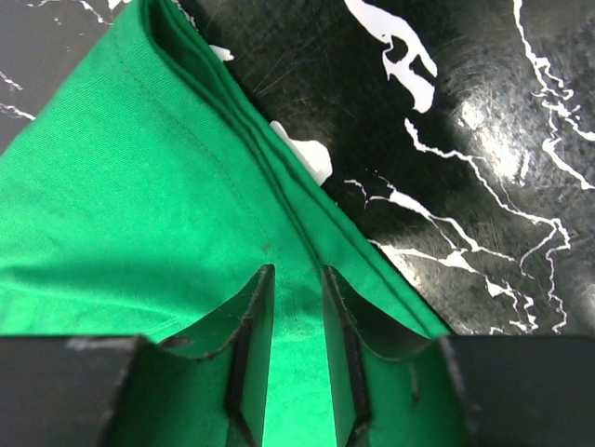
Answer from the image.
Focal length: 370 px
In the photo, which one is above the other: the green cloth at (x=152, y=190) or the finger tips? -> the green cloth at (x=152, y=190)
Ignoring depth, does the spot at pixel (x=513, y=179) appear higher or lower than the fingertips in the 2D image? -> higher
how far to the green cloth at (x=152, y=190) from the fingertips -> approximately 3.1 in
